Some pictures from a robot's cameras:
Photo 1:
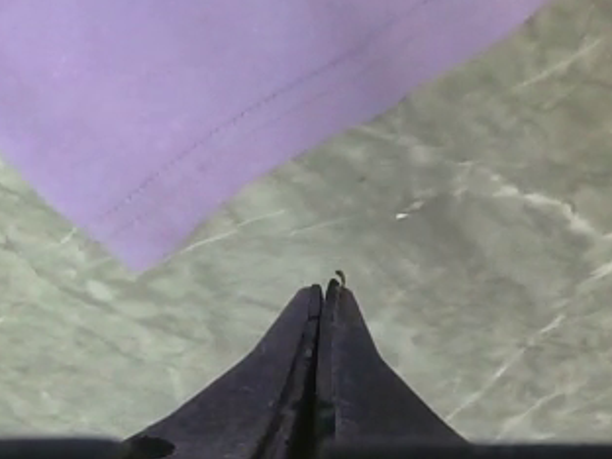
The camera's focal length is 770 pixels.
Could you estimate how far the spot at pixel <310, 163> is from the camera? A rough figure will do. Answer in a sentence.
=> Measured from the camera, the spot at pixel <310, 163> is 0.22 metres away.
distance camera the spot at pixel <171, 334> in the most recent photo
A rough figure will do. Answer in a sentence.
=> The depth of the spot at pixel <171, 334> in the most recent photo is 0.25 metres.
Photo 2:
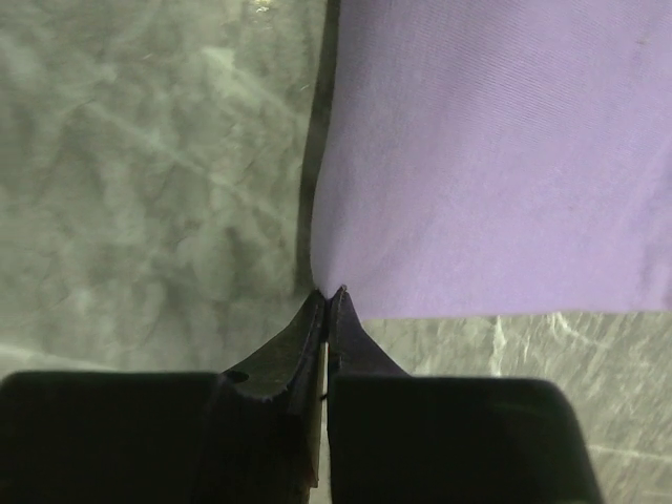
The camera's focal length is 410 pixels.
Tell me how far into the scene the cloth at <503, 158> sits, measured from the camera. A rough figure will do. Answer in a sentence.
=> The cloth at <503, 158> lies at roughly 0.15 metres from the camera.
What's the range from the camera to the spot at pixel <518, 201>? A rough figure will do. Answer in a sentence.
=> From where the picture was taken, the spot at pixel <518, 201> is about 0.16 metres away.
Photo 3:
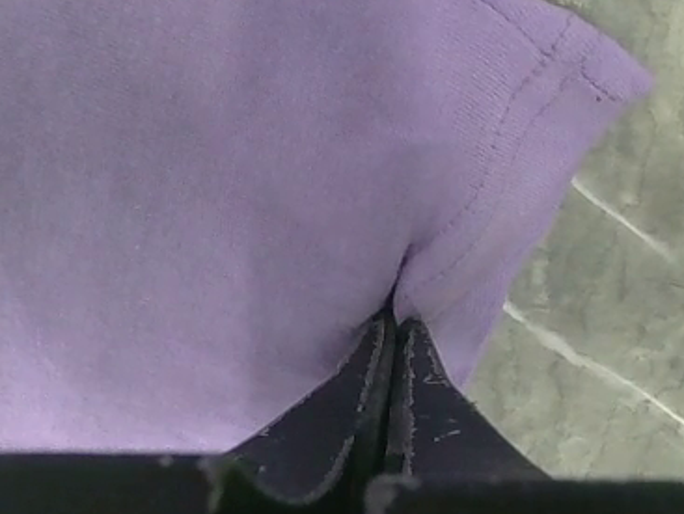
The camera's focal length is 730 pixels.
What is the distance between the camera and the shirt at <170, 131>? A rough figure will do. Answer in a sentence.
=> The shirt at <170, 131> lies at roughly 0.13 metres from the camera.
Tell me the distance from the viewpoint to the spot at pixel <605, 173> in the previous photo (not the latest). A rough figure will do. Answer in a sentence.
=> The spot at pixel <605, 173> in the previous photo (not the latest) has a depth from the camera of 0.17 metres.
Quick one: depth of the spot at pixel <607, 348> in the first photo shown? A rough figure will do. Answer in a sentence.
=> The depth of the spot at pixel <607, 348> in the first photo shown is 0.31 metres.
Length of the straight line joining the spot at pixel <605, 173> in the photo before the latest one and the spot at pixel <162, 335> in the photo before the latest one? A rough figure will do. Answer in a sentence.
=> In the real scene, the spot at pixel <605, 173> in the photo before the latest one and the spot at pixel <162, 335> in the photo before the latest one are separated by 0.18 metres, point to point.
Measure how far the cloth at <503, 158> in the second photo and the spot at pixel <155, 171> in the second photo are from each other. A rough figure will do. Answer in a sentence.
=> The actual distance between the cloth at <503, 158> in the second photo and the spot at pixel <155, 171> in the second photo is close to 0.12 metres.
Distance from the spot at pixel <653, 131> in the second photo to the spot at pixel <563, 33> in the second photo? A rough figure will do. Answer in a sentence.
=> As the crow flies, the spot at pixel <563, 33> in the second photo to the spot at pixel <653, 131> in the second photo is 0.07 metres.
